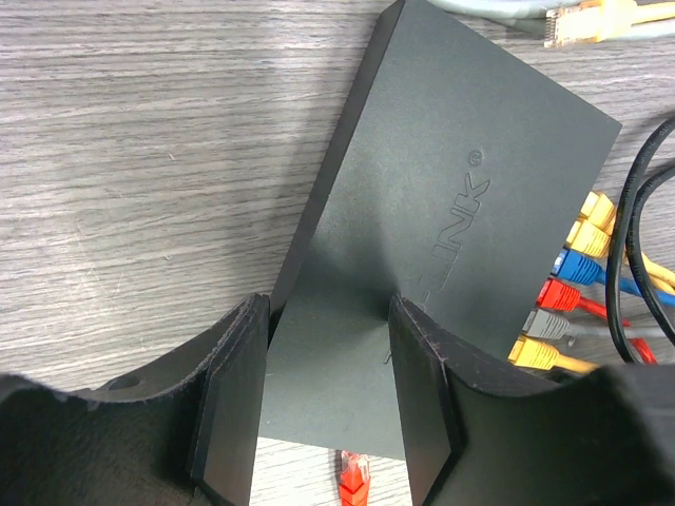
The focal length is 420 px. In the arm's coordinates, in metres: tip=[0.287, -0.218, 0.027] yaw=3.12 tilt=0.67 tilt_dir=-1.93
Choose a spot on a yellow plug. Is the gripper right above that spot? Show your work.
Yellow plug: at (531, 353)
Spot straight below the gripper: (329, 305)
Error right in the image: about 0.094 m
Error up in the image: about -0.033 m
Image right, in the arm's axes = (cos(yaw), sin(yaw)) = (cos(3.12), sin(3.12)) = (-1.000, 0.022)
Image up, in the arm's axes = (-sin(yaw), cos(yaw)) = (-0.022, -1.000)
Move = error right * image right + error up * image up = 0.094 * (-1.000, 0.022) + (-0.033) * (-0.022, -1.000) = (-0.093, 0.035) m
Goal = tip + move = (0.287, -0.218) + (-0.093, 0.035) = (0.194, -0.183) m
Distance to move = sqrt((-0.093)^2 + 0.035^2) = 0.099 m
Lined up (within 0.02 m)? 0.099 >= 0.02, so no
